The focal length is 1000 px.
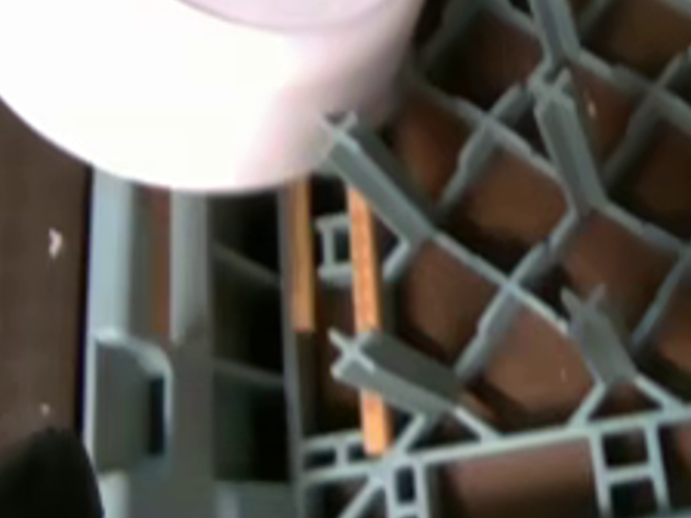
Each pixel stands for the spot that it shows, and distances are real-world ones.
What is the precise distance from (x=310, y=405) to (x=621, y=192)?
11.2cm

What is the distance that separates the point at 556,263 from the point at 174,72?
132mm

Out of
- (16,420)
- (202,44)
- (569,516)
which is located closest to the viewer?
(202,44)

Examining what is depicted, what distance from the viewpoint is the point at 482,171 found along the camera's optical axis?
31.7cm

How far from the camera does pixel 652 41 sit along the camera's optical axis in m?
0.310

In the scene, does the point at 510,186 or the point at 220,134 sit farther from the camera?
the point at 510,186

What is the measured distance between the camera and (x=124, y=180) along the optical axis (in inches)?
9.97

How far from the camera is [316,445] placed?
30.0cm

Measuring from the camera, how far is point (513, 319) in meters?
0.303

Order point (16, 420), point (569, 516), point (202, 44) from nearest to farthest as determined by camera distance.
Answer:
point (202, 44), point (569, 516), point (16, 420)

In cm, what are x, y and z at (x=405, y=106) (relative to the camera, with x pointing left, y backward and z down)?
(-2.0, -33.2, -5.0)

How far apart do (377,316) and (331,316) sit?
2.2 cm

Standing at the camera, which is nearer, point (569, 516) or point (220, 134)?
point (220, 134)

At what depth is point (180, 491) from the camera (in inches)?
9.83

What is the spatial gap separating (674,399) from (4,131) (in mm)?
259

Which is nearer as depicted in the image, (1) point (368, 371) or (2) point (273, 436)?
(1) point (368, 371)

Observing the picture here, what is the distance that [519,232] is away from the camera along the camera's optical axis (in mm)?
311

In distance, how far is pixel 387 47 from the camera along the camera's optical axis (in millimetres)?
243

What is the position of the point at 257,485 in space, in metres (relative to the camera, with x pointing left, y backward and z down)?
(0.021, -0.282, 0.059)

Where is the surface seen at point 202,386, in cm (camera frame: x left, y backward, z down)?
(3.3, -26.5, 3.1)

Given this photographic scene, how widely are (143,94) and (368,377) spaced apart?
0.080 m

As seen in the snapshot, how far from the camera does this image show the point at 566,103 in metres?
0.227

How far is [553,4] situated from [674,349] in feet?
0.351
